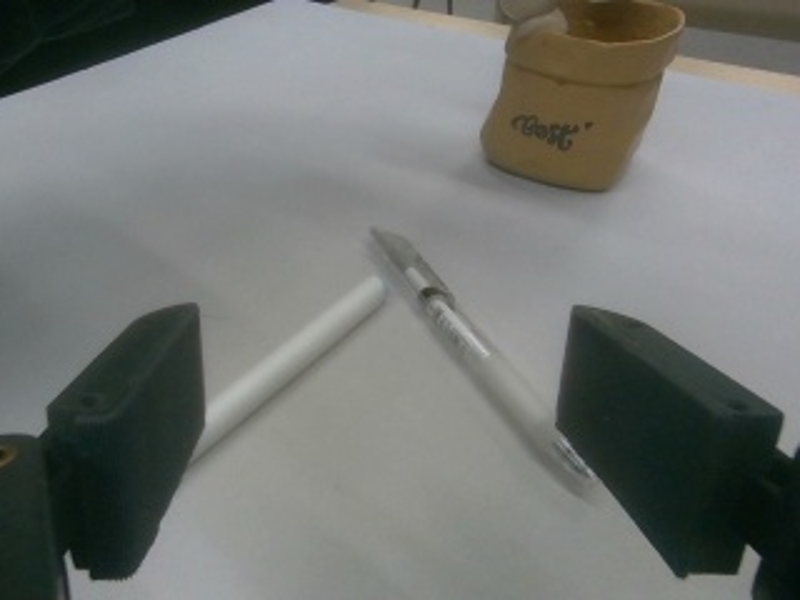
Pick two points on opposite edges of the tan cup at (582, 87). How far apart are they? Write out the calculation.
Real size: about 7.4 cm
Opposite edges: (505, 65), (654, 108)
Size in pixels = sqrt((654 - 505)^2 + (108 - 65)^2) = 155 px
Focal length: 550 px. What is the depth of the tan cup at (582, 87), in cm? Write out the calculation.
Depth = focal length * real size / size in pixels = 550 * 7.4 / 155 = 26.3 cm
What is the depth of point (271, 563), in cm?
15.8
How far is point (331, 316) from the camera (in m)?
0.22
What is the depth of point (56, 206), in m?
0.31
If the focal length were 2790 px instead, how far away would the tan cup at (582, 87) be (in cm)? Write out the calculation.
Depth = focal length * real size / size in pixels = 2790 * 7.4 / 155 = 133.2 cm
